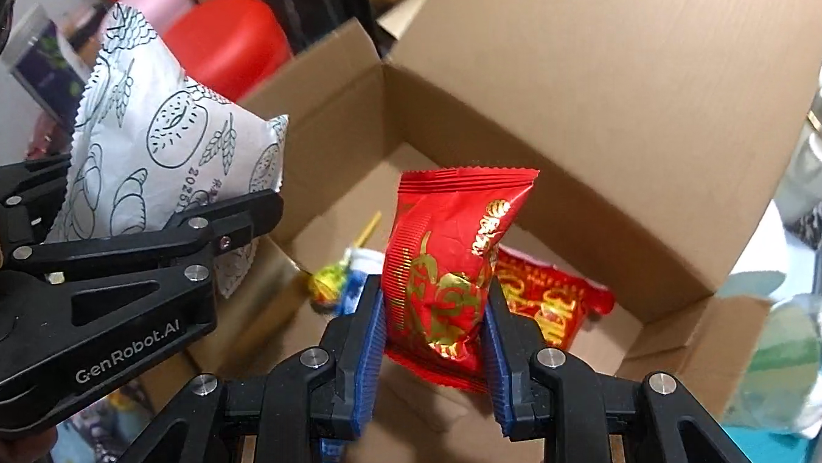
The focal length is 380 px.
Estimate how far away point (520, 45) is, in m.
0.188
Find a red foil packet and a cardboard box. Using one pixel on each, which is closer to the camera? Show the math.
Red foil packet: at (452, 222), depth ≈ 10.3 cm
Cardboard box: at (631, 33), depth ≈ 16.1 cm
Comparison: 10.3 < 16.1
Closer: red foil packet
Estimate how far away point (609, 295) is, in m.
0.195
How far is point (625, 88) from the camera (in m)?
0.162
